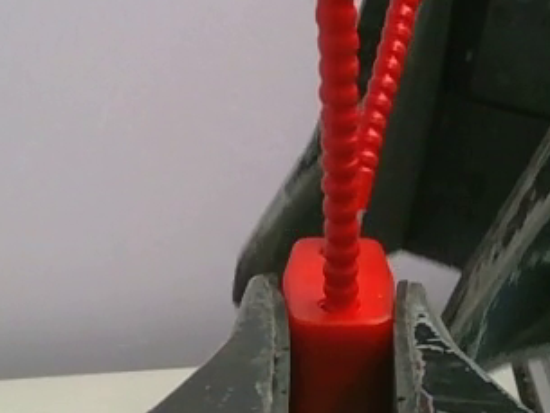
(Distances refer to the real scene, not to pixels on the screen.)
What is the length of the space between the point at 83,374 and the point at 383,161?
57.8 centimetres

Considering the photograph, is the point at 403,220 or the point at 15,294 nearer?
the point at 403,220

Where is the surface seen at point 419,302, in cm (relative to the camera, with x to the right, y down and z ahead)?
(2.4, 1.6, 12.5)

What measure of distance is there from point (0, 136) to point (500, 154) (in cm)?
57.5

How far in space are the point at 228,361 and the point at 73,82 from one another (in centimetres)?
60.5

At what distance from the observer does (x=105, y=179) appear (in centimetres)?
70.2

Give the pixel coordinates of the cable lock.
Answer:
[336,352]

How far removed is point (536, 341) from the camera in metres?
0.172

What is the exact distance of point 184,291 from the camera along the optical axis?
0.736m

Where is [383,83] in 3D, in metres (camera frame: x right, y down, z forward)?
(0.019, -0.022, 0.136)

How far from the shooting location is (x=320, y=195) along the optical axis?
177 millimetres

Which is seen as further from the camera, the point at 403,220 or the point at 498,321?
the point at 403,220

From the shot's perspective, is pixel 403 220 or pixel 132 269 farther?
pixel 132 269

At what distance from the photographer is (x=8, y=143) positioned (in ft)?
2.294

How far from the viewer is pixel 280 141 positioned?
2.205 feet

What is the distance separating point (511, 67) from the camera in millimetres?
202

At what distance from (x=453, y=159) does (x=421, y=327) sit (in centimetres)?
11.2

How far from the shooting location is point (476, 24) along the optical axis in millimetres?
210
